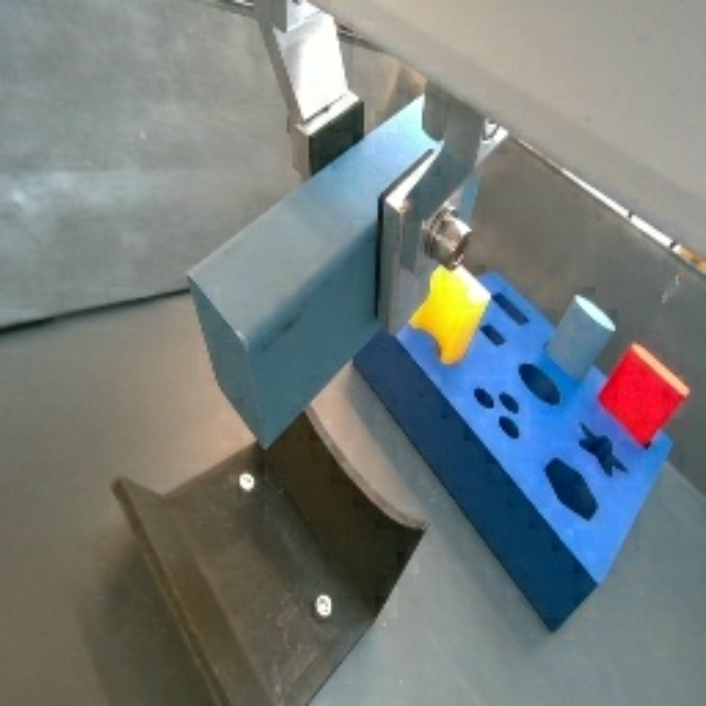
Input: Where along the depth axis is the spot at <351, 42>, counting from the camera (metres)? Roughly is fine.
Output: ~0.57 metres
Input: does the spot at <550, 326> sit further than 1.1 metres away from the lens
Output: no
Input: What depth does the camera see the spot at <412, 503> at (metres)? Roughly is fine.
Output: ~0.33 metres
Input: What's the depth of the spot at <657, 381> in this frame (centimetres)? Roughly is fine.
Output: ~38 centimetres
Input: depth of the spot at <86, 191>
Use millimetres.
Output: ~331 millimetres
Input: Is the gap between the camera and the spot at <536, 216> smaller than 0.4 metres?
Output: no
